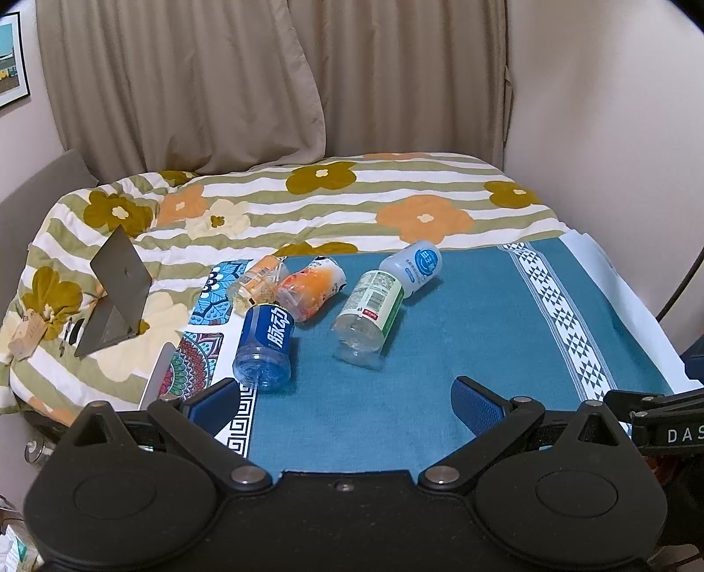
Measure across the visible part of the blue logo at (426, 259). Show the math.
Real size ≈ 3.7 cm
Endpoints: (426, 249), (426, 276)
Size in pixels = 276 - 249 = 27 px
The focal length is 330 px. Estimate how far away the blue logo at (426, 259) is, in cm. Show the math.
Distance = focal length · real size / size in pixels = 330 · 3.7 / 27 = 45.2 cm
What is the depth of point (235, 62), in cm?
107.5
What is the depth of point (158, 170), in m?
1.386
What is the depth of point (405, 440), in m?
0.316
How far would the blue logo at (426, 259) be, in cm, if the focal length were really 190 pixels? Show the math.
Distance = focal length · real size / size in pixels = 190 · 3.7 / 27 = 26.0 cm
